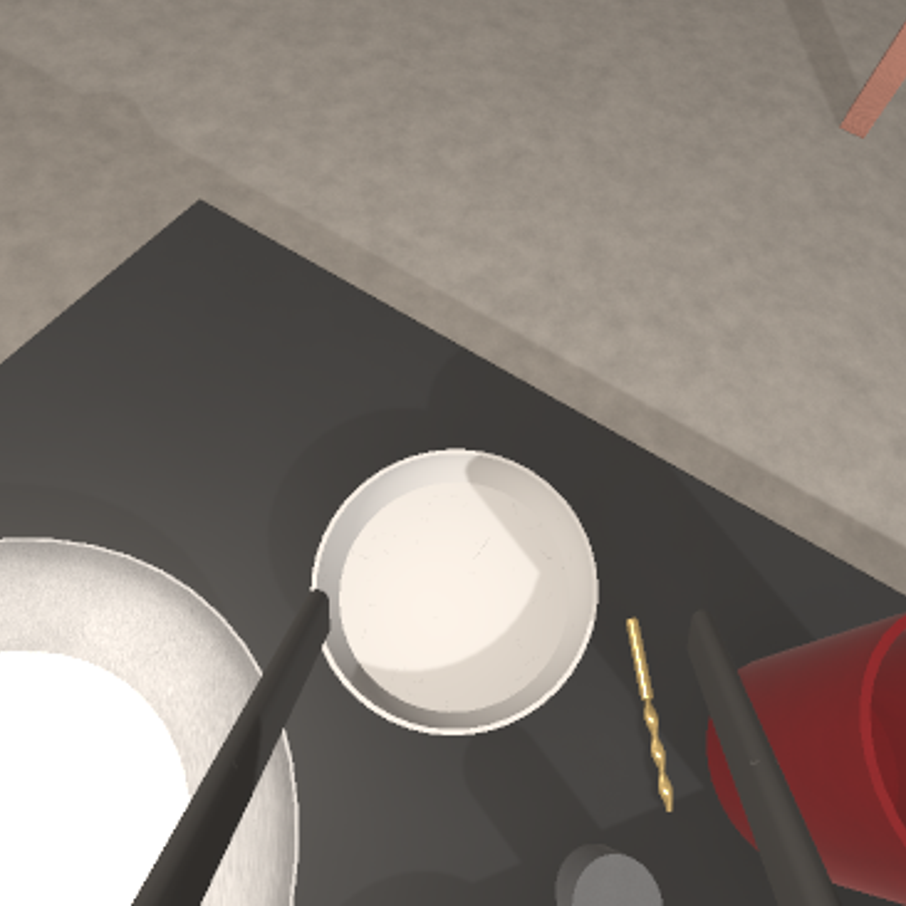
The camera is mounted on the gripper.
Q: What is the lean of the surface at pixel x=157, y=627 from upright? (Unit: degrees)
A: 66
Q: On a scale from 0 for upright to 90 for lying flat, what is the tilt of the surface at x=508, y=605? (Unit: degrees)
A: 90
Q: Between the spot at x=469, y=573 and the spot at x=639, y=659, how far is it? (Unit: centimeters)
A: 8
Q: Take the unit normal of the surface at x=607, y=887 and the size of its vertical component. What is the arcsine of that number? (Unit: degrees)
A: 90
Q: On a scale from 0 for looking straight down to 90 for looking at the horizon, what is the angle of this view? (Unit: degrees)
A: 25
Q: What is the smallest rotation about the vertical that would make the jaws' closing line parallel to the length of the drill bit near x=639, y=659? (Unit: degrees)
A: 80
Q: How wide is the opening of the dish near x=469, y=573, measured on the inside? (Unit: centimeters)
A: 12
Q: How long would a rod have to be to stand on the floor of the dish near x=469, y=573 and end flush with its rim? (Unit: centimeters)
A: 2
